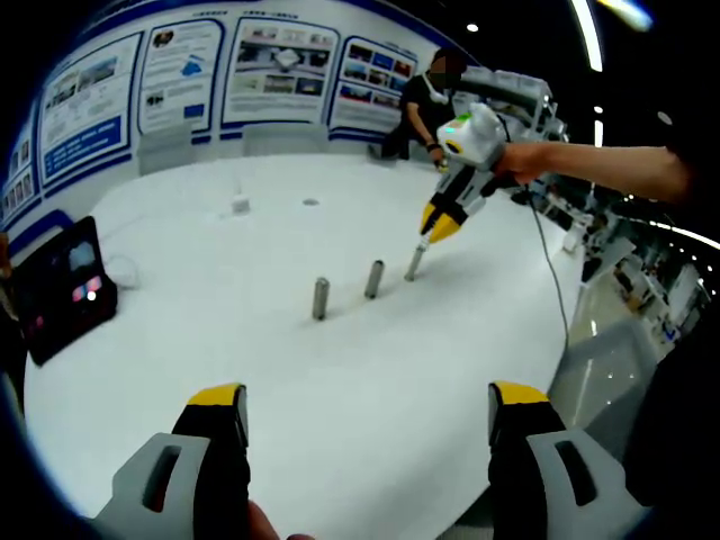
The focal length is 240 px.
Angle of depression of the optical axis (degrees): 36
